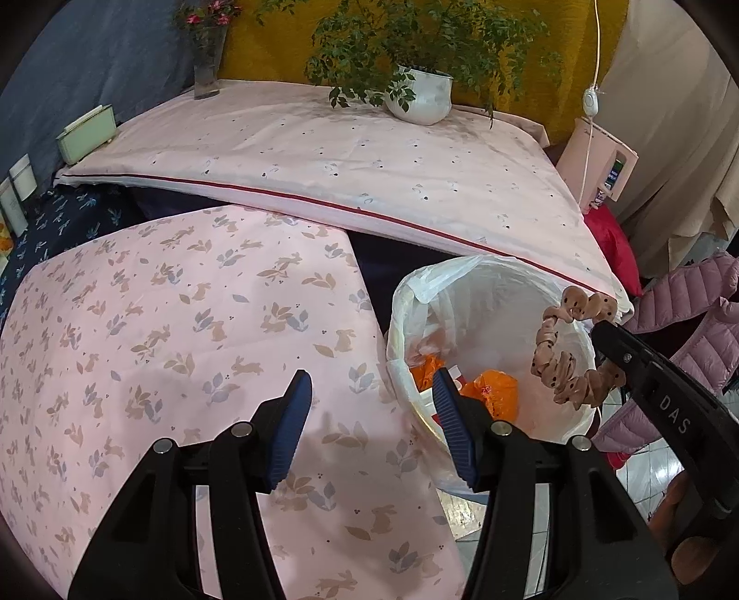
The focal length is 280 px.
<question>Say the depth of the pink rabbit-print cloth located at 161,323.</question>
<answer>Around 23.5 centimeters.</answer>
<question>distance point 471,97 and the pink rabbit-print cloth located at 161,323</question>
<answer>Around 95.4 centimeters.</answer>
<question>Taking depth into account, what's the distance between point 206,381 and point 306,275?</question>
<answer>Around 14.7 centimeters.</answer>
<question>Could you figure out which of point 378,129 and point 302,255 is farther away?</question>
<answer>Point 378,129.</answer>
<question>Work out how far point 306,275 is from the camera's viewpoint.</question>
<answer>Around 29.3 centimeters.</answer>
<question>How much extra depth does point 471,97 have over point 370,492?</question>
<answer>Around 50.5 centimeters.</answer>
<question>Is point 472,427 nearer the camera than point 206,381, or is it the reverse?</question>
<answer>Point 472,427.</answer>
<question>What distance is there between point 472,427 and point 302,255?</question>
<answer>Around 26.9 centimeters.</answer>
